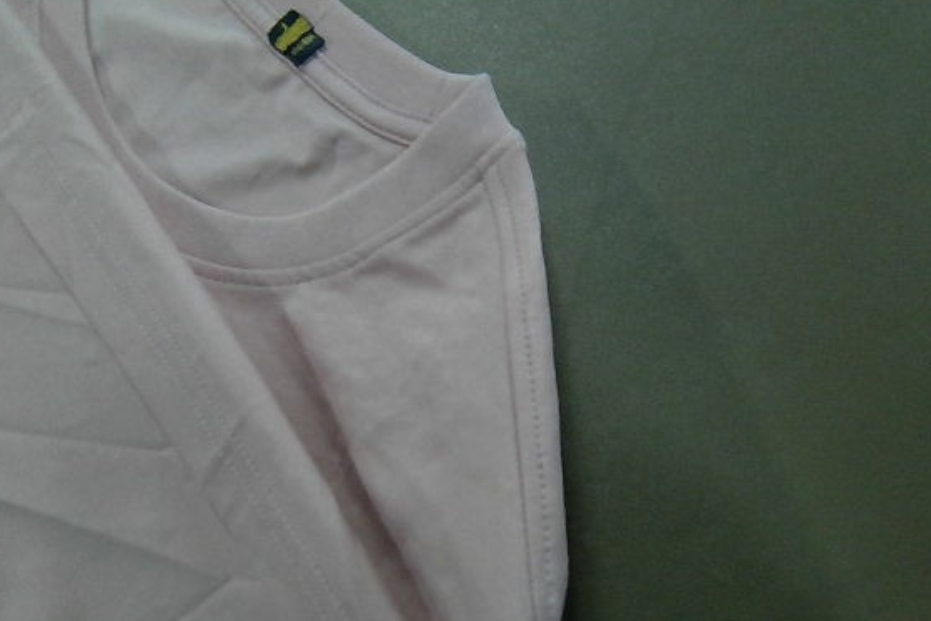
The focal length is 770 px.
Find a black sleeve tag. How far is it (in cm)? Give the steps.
Location: (292, 35)
Endpoints: (280, 53), (310, 23)
Apparent size = √((310 − 280)² + (53 − 23)²) = 42 px
Physical size ≈ 1.3 cm
Depth = focal length × physical size / apparent size = 770 × 1.3 / 42 = 23.8 cm
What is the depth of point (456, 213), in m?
0.216
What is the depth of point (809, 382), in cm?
19.5
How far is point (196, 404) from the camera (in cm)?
21.6
